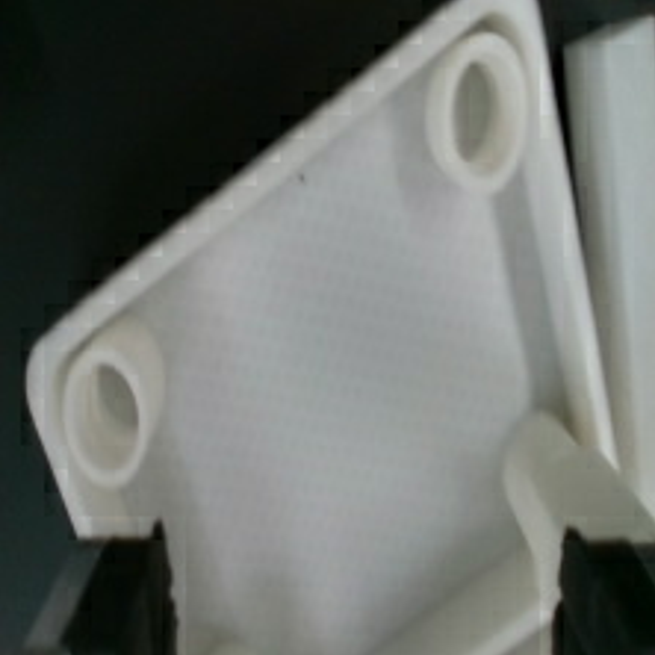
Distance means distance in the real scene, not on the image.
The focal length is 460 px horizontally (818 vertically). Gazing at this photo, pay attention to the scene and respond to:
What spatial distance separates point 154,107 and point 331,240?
0.08 meters

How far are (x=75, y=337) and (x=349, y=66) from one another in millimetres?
126

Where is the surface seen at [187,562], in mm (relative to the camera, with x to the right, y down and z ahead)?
(-67, 63, 225)

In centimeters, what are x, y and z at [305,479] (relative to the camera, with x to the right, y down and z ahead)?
(-1.1, 4.1, 22.2)

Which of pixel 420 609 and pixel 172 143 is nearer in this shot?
pixel 172 143

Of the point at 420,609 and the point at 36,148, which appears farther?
the point at 420,609

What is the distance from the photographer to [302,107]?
7.76 inches

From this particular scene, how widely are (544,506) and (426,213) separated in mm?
82

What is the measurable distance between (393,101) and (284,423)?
3.72 inches

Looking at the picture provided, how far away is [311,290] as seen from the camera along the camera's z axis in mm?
208

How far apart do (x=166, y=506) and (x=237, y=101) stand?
11.0cm

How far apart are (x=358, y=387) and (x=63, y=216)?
0.13m

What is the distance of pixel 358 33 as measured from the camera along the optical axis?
194 mm

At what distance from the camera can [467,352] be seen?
0.706 feet

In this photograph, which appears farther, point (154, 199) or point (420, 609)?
point (420, 609)

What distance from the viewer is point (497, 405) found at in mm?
219

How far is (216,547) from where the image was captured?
0.23 meters

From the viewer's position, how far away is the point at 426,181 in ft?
0.67

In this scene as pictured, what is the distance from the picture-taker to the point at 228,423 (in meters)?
0.22

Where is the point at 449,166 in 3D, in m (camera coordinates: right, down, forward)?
(0.048, -0.035, 0.181)

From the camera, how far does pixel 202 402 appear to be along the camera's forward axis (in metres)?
0.21
